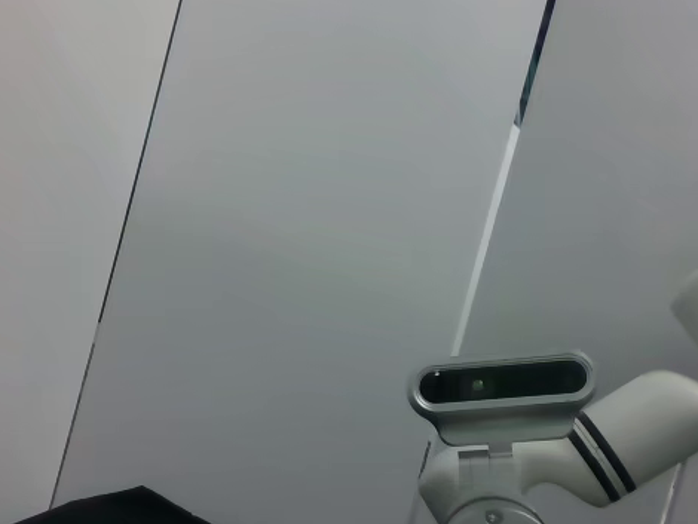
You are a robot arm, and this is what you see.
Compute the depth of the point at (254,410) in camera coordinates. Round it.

The point at (254,410) sits about 37 inches away.

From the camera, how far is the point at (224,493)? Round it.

Around 37 inches.

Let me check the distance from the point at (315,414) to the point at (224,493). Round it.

Close to 5 inches.

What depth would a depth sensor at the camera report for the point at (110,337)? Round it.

It's about 37 inches away.

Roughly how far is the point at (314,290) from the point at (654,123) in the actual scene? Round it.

approx 15 inches

